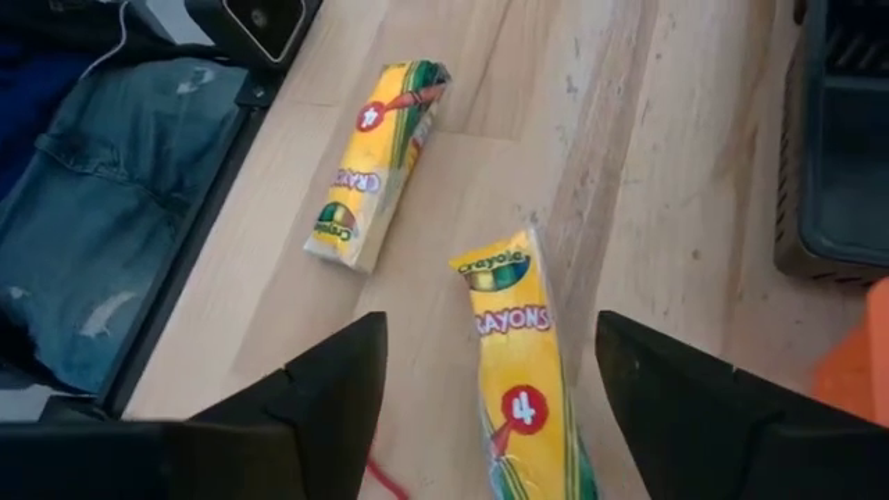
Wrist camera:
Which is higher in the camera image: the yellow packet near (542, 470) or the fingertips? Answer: the fingertips
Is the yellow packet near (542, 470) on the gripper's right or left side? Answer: right
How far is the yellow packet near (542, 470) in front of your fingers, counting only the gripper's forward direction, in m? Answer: 0.009
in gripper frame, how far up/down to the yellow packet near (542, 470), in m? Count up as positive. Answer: -0.055
